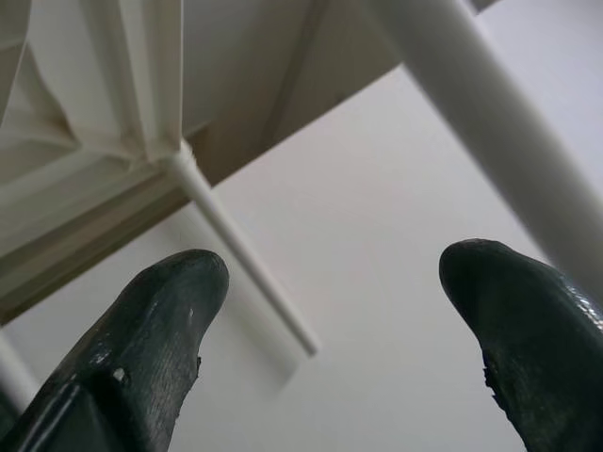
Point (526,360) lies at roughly 3 in from the camera.
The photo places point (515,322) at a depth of 3 in.
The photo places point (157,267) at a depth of 3 in.
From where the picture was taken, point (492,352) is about 3 in away.
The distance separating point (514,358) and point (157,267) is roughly 3 in.
